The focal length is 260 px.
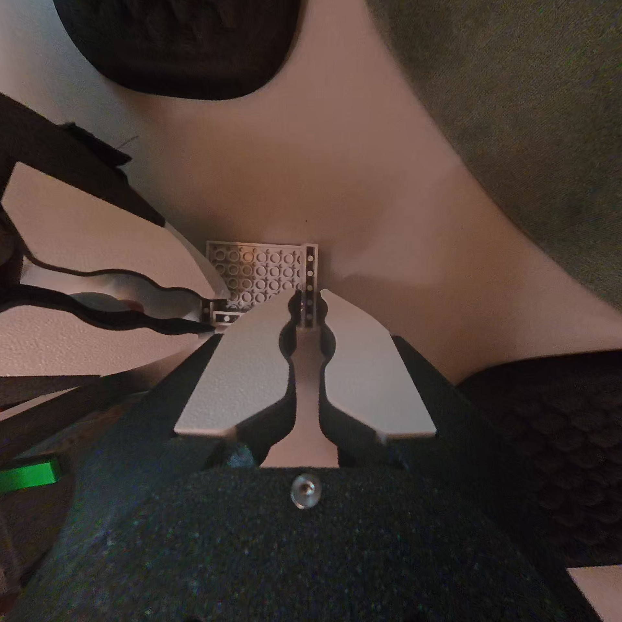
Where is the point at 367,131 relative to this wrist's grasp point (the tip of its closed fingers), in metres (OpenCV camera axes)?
(0.034, -0.095, 0.007)

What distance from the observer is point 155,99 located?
0.151m

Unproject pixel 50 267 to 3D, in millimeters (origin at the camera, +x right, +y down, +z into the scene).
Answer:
(-85, -14, 85)

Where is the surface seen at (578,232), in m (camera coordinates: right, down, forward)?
(0.129, -0.038, 0.126)

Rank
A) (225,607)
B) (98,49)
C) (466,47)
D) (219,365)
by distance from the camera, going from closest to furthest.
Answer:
(225,607), (219,365), (466,47), (98,49)

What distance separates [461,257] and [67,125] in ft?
0.621

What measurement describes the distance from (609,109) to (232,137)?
0.556 ft

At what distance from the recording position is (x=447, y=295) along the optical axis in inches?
6.30

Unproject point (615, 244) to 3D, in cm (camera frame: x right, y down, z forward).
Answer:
(14.1, -3.1, 12.0)

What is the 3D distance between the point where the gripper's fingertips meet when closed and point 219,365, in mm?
73

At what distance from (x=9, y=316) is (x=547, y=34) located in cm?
21.7

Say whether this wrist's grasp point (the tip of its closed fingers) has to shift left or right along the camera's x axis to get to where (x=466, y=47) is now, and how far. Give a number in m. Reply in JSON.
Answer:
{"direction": "right", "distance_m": 0.070}

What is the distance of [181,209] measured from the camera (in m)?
0.157

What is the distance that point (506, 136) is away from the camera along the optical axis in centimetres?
12.5

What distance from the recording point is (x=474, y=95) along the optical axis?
12.3cm

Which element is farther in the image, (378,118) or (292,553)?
(378,118)

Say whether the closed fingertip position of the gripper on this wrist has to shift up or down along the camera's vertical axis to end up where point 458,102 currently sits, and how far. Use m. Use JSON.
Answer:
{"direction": "up", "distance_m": 0.094}

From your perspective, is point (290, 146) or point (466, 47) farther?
point (290, 146)

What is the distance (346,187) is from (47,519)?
0.221 m

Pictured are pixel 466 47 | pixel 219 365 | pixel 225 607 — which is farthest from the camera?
pixel 466 47

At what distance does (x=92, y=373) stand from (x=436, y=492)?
12.5 centimetres

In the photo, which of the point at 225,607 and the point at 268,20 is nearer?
the point at 225,607

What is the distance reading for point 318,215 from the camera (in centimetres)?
15.6

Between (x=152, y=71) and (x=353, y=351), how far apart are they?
17.8 cm

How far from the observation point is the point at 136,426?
63 millimetres

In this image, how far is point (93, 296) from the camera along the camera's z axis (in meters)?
0.134

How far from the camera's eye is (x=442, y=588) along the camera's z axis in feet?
0.127
